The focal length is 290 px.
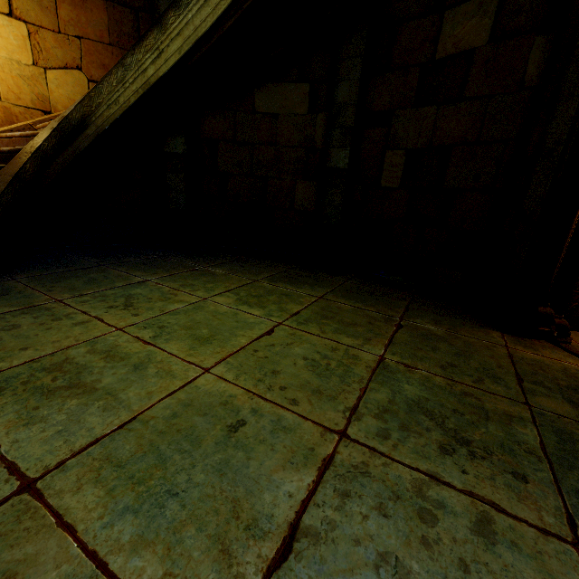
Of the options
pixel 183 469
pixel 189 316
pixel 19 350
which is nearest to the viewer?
pixel 183 469

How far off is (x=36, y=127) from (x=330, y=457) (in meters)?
6.15

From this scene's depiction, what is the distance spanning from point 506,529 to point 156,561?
1.52 meters

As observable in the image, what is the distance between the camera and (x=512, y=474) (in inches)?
63.9

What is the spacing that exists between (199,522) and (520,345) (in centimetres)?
362

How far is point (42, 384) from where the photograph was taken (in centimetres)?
197

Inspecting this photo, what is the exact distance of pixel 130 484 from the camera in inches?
54.1

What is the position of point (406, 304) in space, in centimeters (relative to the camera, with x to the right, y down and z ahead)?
(171, 22, 422)

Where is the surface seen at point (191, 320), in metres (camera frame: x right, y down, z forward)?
(-1.05, 0.33, 3.08)

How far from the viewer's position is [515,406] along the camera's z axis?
220 centimetres

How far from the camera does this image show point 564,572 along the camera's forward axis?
1195 millimetres

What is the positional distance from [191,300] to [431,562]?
3173 mm

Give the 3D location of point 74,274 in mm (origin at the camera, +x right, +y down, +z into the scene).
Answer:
(-3073, -214, 4141)

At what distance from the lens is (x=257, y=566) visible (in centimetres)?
112

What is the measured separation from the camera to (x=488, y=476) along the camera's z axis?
1597 mm

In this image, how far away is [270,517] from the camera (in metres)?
1.29

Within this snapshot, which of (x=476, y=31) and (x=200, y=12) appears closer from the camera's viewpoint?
(x=200, y=12)

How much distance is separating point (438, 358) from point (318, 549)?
2106 millimetres

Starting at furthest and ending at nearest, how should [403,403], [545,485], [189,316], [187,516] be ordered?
[189,316]
[403,403]
[545,485]
[187,516]

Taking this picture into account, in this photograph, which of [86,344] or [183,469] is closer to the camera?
[183,469]

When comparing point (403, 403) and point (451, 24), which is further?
point (451, 24)

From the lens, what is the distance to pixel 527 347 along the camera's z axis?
3203 millimetres

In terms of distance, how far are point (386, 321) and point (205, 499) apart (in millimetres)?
2773
